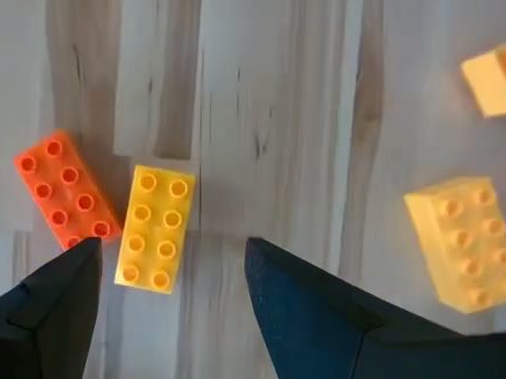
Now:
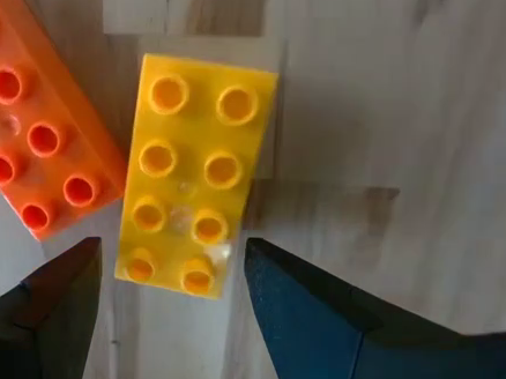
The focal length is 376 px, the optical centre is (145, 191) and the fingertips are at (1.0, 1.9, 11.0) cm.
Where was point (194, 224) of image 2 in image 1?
[159, 247]
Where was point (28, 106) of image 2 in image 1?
[78, 186]
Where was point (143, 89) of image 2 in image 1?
[136, 179]
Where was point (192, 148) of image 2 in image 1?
[158, 208]
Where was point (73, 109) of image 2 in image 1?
[98, 189]
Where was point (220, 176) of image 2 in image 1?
[171, 222]
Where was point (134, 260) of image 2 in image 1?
[126, 270]
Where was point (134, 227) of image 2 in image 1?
[128, 249]
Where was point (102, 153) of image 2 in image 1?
[111, 211]
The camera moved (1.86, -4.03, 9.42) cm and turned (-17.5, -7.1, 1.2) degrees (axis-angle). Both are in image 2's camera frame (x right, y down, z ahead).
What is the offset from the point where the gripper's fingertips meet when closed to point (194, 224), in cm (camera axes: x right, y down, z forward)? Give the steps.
Same point in image 1: (159, 247)
Lens distortion: small
Corrected for the turn = (159, 247) rotated by (17.5, 7.1, -1.2) degrees = (207, 130)
Shift in y = 130 − 224 = -94 px
Pixels from centre = 130 − 191 = -61 px
Depth = (focal length × move down − pixels from centre × move ahead) ÷ shift = (376 × (-4.03) − (-61) × 9.42) ÷ (-94) = (-1515.28 − (-574.62)) ÷ (-94) = -940.66 ÷ (-94) = 10.0 cm
Right of the camera = (x − centre x) × depth ÷ focal length = (194 − 145) × 10.0 ÷ 376 = 1.3 cm
Down from the camera = (y − centre y) × depth ÷ focal length = (224 − 191) × 10.0 ÷ 376 = 0.9 cm
Offset = (right, down, depth) − fingertips = (1.3, 0.9, 10.0) − (1.0, 1.9, 11.0) = (0.3, -1.0, -1.0) cm
Between the fingers? maybe
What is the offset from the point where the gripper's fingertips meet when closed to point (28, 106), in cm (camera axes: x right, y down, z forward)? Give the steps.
Same point in image 1: (78, 186)
Lens distortion: small
Corrected for the turn = (78, 186) rotated by (17.5, 7.1, -1.2) degrees = (122, 69)
Shift in x = 122 − 28 = 94 px
Pixels from centre = 122 − 145 = -23 px
Depth = (focal length × move right − pixels from centre × move ahead) ÷ shift = (376 × 1.86 − (-23) × 9.42) ÷ 94 = (699.36 − (-216.66)) ÷ 94 = 916.02 ÷ 94 = 9.7 cm
Right of the camera = (x − centre x) × depth ÷ focal length = (28 − 145) × 9.7 ÷ 376 = -3.0 cm
Down from the camera = (y − centre y) × depth ÷ focal length = (106 − 191) × 9.7 ÷ 376 = -2.2 cm
Offset = (right, down, depth) − fingertips = (-3.0, -2.2, 9.7) − (1.0, 1.9, 11.0) = (-4.0, -4.1, -1.3) cm
Between the fingers? no
